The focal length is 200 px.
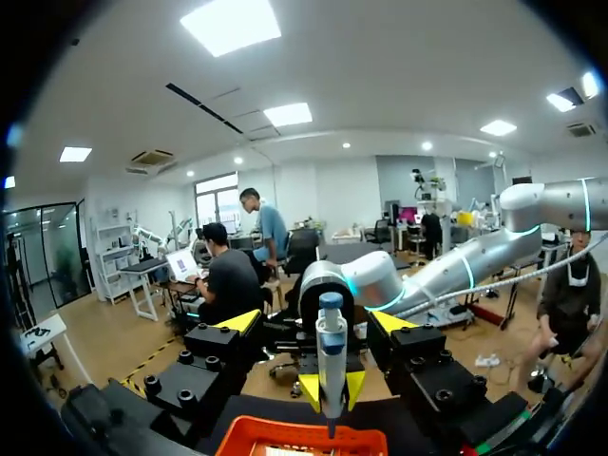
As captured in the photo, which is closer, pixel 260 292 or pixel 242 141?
pixel 260 292

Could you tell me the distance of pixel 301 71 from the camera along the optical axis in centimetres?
150.5

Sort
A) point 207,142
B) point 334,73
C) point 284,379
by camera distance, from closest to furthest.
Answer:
1. point 284,379
2. point 334,73
3. point 207,142

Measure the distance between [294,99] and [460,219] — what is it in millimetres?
4151

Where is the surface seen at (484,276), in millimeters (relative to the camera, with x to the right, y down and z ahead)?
(371, 85, 315)

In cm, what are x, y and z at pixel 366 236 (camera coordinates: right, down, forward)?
(119.1, -3.9, 450.4)

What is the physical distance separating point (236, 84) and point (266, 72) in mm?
345

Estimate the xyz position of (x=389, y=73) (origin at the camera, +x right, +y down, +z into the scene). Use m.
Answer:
(0.803, -1.739, 1.490)

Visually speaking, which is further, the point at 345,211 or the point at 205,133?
the point at 345,211

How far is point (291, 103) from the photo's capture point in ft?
7.061

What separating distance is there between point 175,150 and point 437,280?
13.092 feet

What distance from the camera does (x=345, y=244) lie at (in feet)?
8.004

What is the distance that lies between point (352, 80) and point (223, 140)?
2385 mm

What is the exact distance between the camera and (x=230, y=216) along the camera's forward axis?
17.165ft

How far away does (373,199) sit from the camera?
487.1cm

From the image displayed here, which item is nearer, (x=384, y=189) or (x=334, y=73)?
(x=334, y=73)

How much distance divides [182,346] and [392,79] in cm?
368.5

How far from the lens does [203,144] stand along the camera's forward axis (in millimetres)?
2936

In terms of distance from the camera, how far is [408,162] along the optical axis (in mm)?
4653

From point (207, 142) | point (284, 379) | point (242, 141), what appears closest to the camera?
point (284, 379)

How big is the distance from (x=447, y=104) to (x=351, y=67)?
156.7cm

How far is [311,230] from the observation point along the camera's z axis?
3.104 m

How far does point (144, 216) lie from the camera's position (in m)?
3.528
